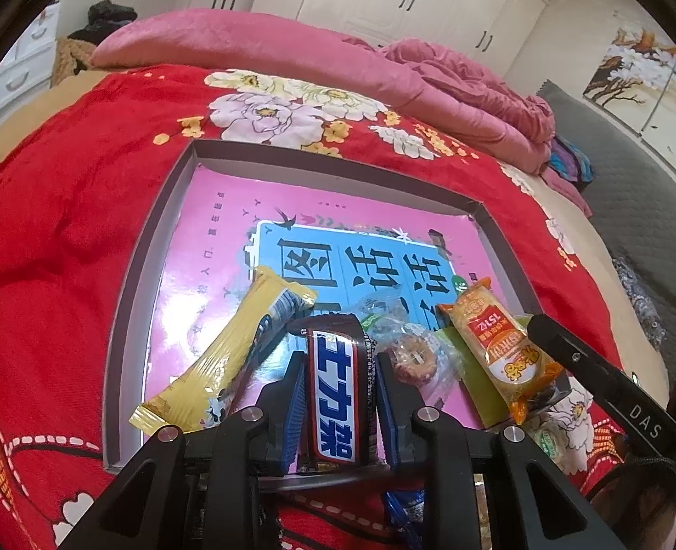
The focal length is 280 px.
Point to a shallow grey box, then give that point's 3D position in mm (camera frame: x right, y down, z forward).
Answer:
[133,266], at (-101, -5, 114)

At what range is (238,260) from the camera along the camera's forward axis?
0.558ft

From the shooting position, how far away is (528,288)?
0.23 metres

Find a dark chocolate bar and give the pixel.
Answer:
(338,395)

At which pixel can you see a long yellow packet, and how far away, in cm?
[230, 354], 10.1 cm

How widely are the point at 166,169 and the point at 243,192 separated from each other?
0.07 meters

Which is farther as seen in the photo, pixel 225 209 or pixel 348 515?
pixel 225 209

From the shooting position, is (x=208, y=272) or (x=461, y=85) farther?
(x=461, y=85)

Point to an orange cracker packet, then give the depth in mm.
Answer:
(496, 345), 154 mm

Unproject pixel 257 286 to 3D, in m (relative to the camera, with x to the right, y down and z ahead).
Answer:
(-0.039, 0.005, 0.134)

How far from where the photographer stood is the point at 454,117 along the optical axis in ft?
1.86

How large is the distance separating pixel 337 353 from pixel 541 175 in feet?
4.46

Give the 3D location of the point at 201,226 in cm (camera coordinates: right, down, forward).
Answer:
(-9.2, -3.3, 17.4)

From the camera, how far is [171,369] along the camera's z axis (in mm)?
117

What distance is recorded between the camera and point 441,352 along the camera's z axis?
0.466 ft

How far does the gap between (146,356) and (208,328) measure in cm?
3.8

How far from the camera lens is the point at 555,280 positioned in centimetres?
28.7

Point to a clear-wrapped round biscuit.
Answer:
(414,361)

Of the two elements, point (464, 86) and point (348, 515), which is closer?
point (348, 515)

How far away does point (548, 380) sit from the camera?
0.13 metres

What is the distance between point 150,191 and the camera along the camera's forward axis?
0.571 feet

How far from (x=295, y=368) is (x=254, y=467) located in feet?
0.15
